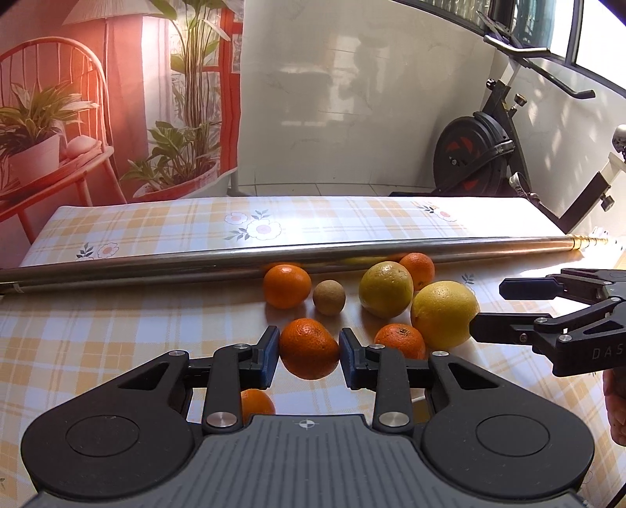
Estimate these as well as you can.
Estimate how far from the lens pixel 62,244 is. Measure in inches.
around 10.5in
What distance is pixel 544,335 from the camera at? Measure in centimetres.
around 11.2cm
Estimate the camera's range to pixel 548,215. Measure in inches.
around 28.9in
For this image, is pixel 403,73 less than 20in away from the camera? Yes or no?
no
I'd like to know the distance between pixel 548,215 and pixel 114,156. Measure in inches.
around 52.9in
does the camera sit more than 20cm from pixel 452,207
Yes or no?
yes
